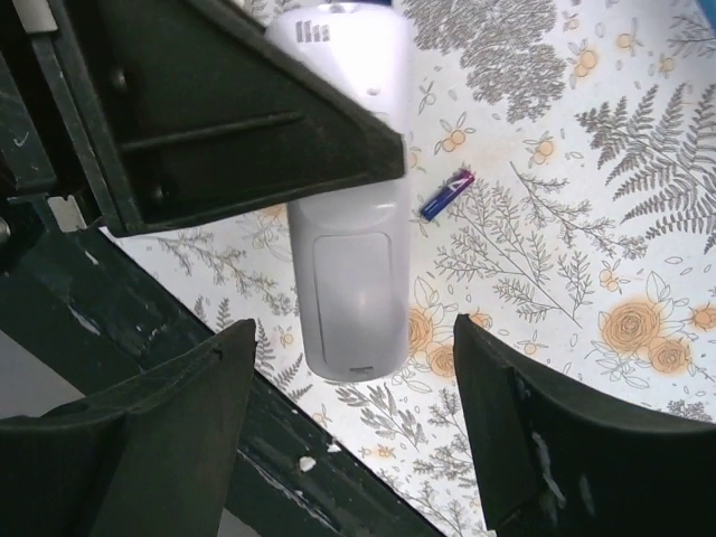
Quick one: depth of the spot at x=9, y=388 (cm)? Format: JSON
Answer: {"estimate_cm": 36.3}
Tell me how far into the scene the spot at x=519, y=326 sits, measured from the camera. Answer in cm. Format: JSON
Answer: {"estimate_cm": 33.4}
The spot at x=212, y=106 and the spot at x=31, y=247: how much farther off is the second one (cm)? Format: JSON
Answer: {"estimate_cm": 21.0}
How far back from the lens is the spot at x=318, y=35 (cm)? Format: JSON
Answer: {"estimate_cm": 12.3}
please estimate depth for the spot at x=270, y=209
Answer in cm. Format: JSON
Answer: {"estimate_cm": 31.5}
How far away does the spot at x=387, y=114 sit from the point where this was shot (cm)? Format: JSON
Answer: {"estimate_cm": 13.4}
